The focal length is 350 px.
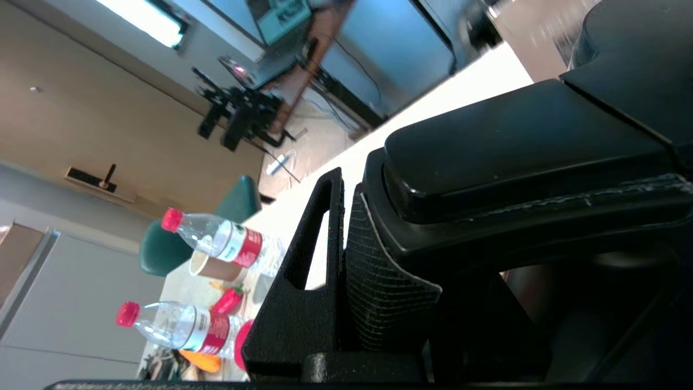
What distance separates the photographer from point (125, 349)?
1939 millimetres

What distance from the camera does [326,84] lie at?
142.5cm

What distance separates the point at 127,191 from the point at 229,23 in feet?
4.515

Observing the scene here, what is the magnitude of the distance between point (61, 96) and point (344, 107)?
198.1 centimetres

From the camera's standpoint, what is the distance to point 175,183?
2.544 metres

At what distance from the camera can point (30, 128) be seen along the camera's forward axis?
206.5 centimetres

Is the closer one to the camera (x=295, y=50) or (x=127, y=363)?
(x=295, y=50)

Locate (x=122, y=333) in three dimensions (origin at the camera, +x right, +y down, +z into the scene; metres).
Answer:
(-1.250, 0.745, 1.931)

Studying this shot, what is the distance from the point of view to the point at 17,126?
2.029m

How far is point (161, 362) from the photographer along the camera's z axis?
79.1 centimetres

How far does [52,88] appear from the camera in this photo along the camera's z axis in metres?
2.228

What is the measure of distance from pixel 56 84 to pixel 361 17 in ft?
6.758

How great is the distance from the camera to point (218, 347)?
1.754 ft

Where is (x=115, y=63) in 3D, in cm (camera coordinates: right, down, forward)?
(-173.9, -101.8, 259.9)

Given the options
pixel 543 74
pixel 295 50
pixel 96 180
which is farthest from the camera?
pixel 96 180

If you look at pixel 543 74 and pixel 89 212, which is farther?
pixel 89 212

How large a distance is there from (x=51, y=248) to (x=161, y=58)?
1659 millimetres

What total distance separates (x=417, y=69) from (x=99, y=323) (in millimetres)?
2188

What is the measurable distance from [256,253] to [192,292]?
40.6 cm

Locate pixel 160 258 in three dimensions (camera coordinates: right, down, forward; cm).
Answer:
(-80.0, 24.9, 149.3)

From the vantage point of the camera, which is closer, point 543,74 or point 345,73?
point 543,74

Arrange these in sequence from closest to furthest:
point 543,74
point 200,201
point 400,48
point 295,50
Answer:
point 543,74 < point 295,50 < point 400,48 < point 200,201

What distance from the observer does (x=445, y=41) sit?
171.2 cm
